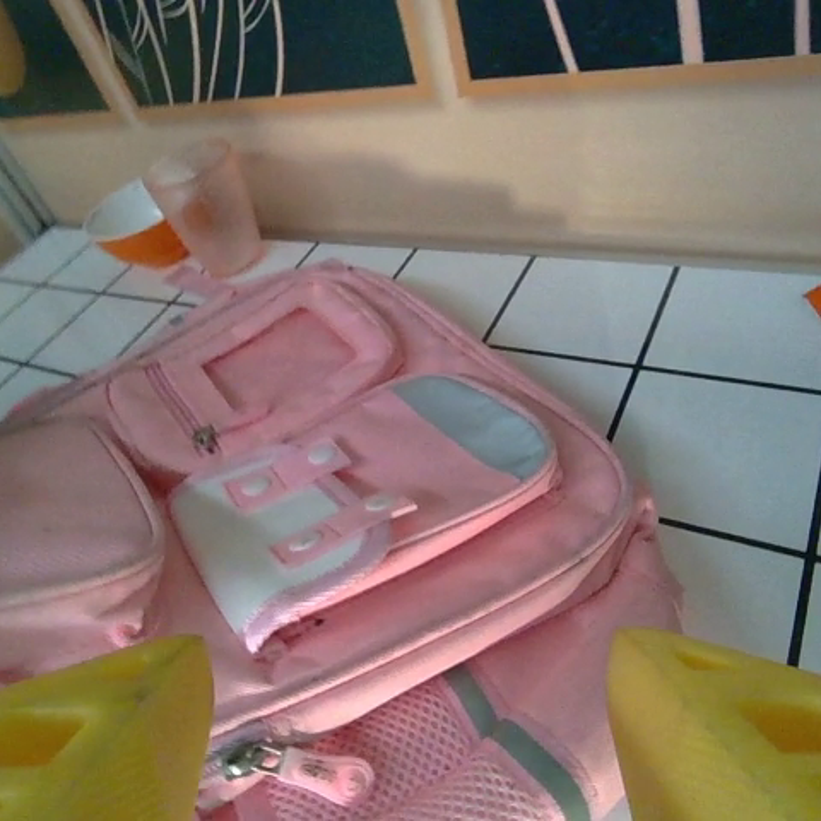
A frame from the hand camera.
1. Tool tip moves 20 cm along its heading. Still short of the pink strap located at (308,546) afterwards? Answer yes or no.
No.
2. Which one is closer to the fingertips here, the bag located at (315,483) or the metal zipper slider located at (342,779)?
metal zipper slider
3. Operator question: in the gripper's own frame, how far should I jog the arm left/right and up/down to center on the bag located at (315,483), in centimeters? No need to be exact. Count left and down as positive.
4, 9
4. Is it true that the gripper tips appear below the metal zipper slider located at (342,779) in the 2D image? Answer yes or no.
No.
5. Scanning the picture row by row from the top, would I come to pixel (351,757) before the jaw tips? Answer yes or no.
No.
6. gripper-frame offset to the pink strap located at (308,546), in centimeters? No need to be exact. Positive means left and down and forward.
3, 8, 13
